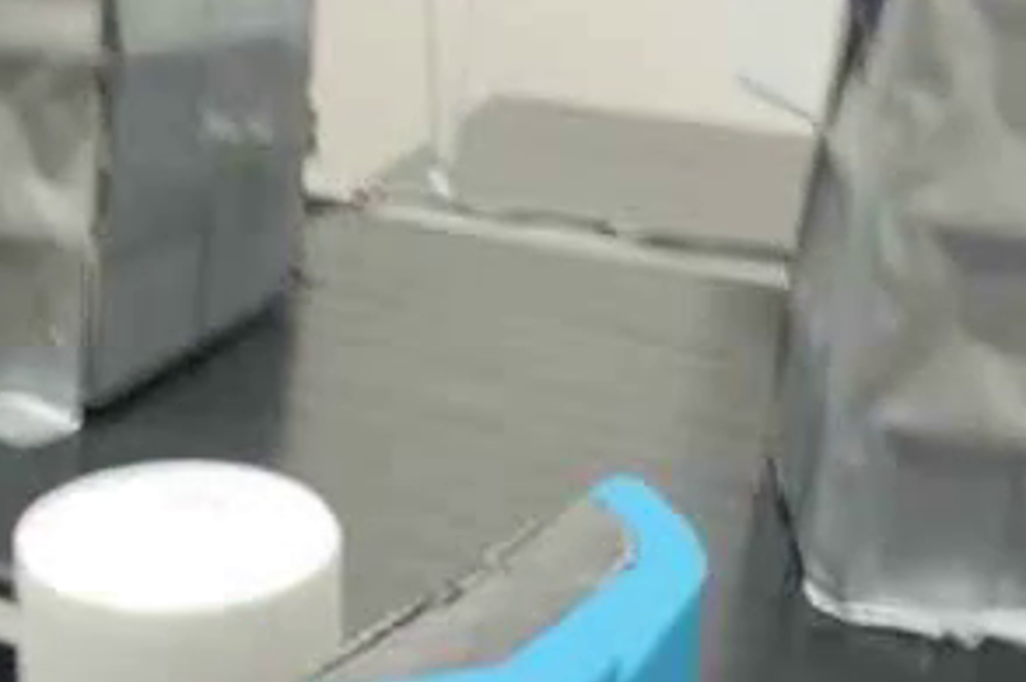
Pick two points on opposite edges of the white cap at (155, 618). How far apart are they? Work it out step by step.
Real size ~ 4.0 cm
Edges: (17, 622), (339, 613)
Size in pixels = sqrt((339 - 17)**2 + (622 - 613)**2) = 322 px
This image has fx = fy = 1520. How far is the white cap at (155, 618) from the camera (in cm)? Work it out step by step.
Depth = focal length * real size / size in pixels = 1520 * 4.0 / 322 = 18.9 cm
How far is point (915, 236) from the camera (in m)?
0.244
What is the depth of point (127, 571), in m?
0.189
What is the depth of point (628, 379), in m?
0.370
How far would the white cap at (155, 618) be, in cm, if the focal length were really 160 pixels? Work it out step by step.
Depth = focal length * real size / size in pixels = 160 * 4.0 / 322 = 2.0 cm
